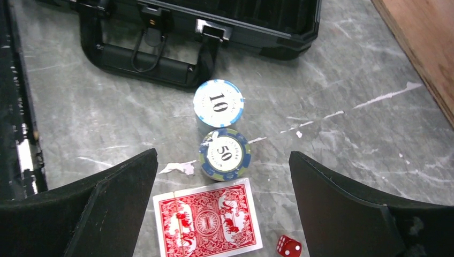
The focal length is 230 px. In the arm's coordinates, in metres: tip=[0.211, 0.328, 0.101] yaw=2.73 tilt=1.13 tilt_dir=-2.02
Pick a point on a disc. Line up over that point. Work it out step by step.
Disc: pixel (224, 150)
Where the gripper would land: (220, 161)
Offset right in the image ≈ 0.003 m
Offset up in the image ≈ 0.008 m
Image right, in the arm's axes = (cos(yaw), sin(yaw)) = (cos(2.73), sin(2.73)) = (-0.916, 0.400)
Image up, in the arm's axes = (-sin(yaw), cos(yaw)) = (-0.400, -0.916)
Move = offset right × image right + offset up × image up = 0.003 × (-0.916, 0.400) + 0.008 × (-0.400, -0.916) = (-0.006, -0.006) m
Target = tip + move = (0.211, 0.328) + (-0.006, -0.006) = (0.205, 0.322) m
Distance to move = √((-0.006)² + (-0.006)²) = 0.008 m
Lined up already (within 0.02 m)? 0.008 < 0.02, so yes
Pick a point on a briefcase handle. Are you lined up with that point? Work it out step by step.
Briefcase handle: pixel (117, 60)
Where the gripper would land: (220, 161)
Offset right in the image ≈ -0.103 m
Offset up in the image ≈ 0.104 m
Image right, in the arm's axes = (cos(yaw), sin(yaw)) = (cos(2.73), sin(2.73)) = (-0.916, 0.400)
Image up, in the arm's axes = (-sin(yaw), cos(yaw)) = (-0.400, -0.916)
Move = offset right × image right + offset up × image up = -0.103 × (-0.916, 0.400) + 0.104 × (-0.400, -0.916) = (0.053, -0.136) m
Target = tip + move = (0.211, 0.328) + (0.053, -0.136) = (0.264, 0.192) m
Distance to move = √(0.053² + (-0.136)²) = 0.146 m
Lined up (within 0.02 m)? 0.146 ≥ 0.02, so no
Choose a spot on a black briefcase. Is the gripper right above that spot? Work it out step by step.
Black briefcase: pixel (267, 26)
Where the gripper would land: (220, 161)
Offset right in the image ≈ 0.045 m
Offset up in the image ≈ 0.134 m
Image right, in the arm's axes = (cos(yaw), sin(yaw)) = (cos(2.73), sin(2.73)) = (-0.916, 0.400)
Image up, in the arm's axes = (-sin(yaw), cos(yaw)) = (-0.400, -0.916)
Move = offset right × image right + offset up × image up = 0.045 × (-0.916, 0.400) + 0.134 × (-0.400, -0.916) = (-0.095, -0.105) m
Target = tip + move = (0.211, 0.328) + (-0.095, -0.105) = (0.116, 0.223) m
Distance to move = √((-0.095)² + (-0.105)²) = 0.142 m
Lined up (within 0.02 m)? 0.142 ≥ 0.02, so no
